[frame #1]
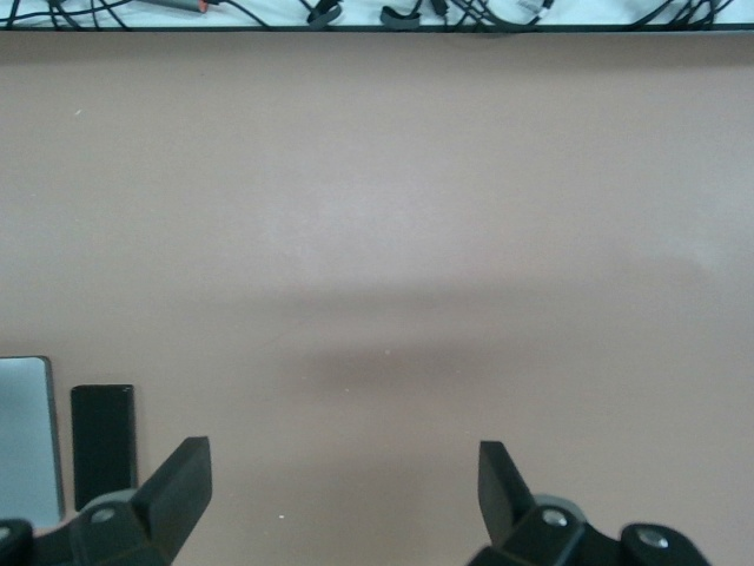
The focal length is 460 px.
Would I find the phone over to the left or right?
left
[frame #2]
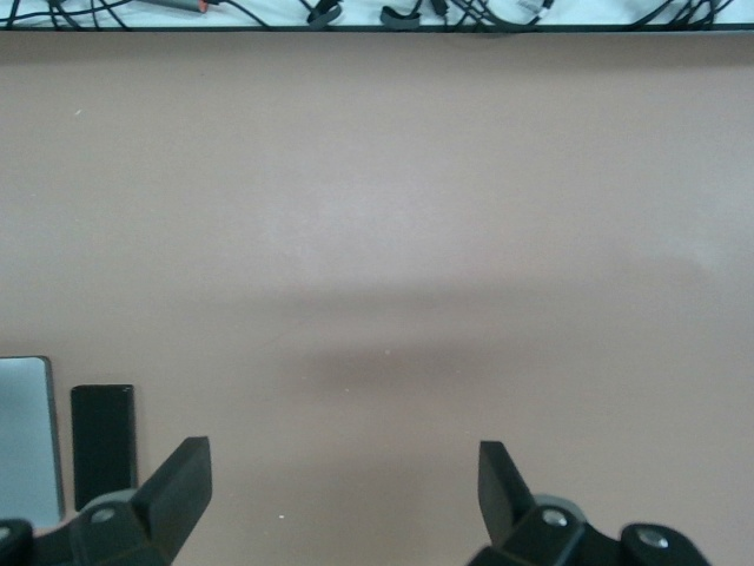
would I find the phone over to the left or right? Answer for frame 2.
left
